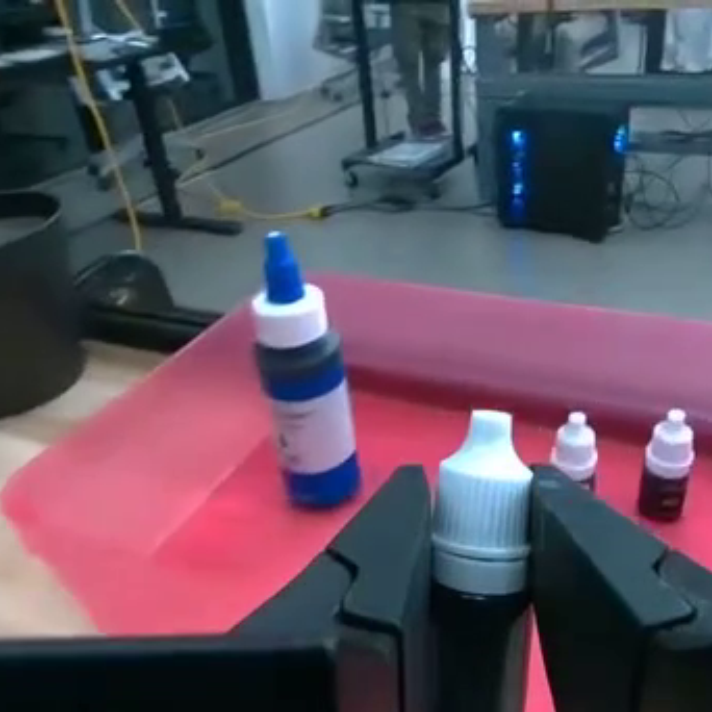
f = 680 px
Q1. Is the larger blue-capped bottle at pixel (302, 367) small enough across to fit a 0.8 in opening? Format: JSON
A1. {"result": false}

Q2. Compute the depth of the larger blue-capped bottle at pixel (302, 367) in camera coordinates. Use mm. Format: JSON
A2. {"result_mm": 258}

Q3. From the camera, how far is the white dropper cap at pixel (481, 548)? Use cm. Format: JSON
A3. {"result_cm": 9.3}

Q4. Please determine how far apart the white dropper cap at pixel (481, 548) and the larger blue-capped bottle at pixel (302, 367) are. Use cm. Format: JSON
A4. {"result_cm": 17.5}

